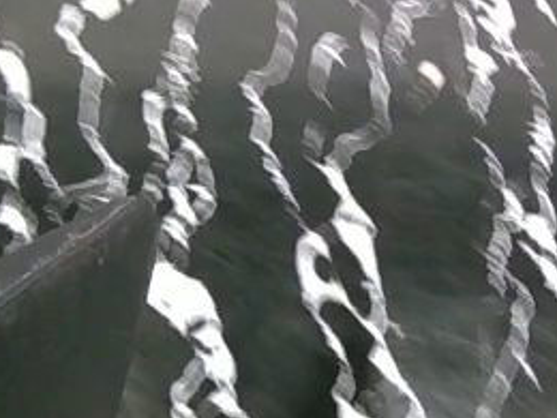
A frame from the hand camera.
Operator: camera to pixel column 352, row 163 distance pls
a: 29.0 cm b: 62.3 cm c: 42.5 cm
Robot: a: 29.0 cm
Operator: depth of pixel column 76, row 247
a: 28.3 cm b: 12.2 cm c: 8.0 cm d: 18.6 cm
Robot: b: 12.2 cm
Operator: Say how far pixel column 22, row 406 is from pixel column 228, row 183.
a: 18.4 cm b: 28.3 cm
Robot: a: 18.4 cm
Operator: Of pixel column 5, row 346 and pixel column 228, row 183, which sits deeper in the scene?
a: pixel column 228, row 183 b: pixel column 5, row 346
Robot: a: pixel column 228, row 183
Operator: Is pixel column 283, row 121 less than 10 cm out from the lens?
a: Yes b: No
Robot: b: No
